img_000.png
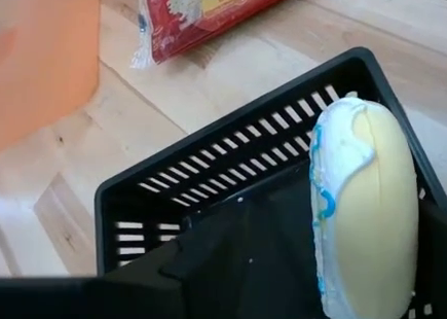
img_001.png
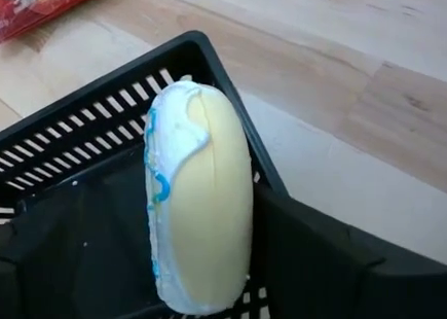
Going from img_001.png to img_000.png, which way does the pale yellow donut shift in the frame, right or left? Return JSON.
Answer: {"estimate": "right"}
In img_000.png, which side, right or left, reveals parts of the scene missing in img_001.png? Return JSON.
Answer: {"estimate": "left"}
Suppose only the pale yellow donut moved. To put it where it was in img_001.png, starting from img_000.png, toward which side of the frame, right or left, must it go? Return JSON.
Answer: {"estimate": "left"}
